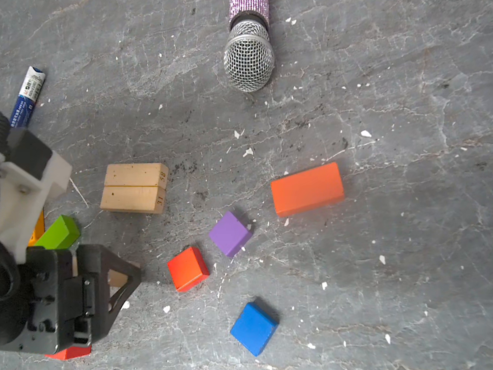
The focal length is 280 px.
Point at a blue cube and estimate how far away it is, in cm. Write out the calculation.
Location: (253, 329)
Endpoints: (243, 345), (264, 312)
Size in the image = sqrt((264 - 243)^2 + (345 - 312)^2) = 39 px
True size: about 3.1 cm
Depth = focal length * true size / size in the image = 280 * 3.1 / 39 = 22.3 cm
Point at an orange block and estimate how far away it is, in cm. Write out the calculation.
Location: (306, 190)
Endpoints: (273, 199), (341, 180)
Size in the image = sqrt((341 - 273)^2 + (199 - 180)^2) = 71 px
True size: about 5.9 cm
Depth = focal length * true size / size in the image = 280 * 5.9 / 71 = 23.3 cm
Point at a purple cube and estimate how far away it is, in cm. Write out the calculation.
Location: (230, 234)
Endpoints: (217, 222), (241, 246)
Size in the image = sqrt((241 - 217)^2 + (246 - 222)^2) = 34 px
True size: about 3.2 cm
Depth = focal length * true size / size in the image = 280 * 3.2 / 34 = 26.4 cm
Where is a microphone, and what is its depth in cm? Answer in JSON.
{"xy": [247, 52], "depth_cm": 25.7}
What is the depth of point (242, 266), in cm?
26.6
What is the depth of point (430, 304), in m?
0.21
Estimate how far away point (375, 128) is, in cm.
25.1
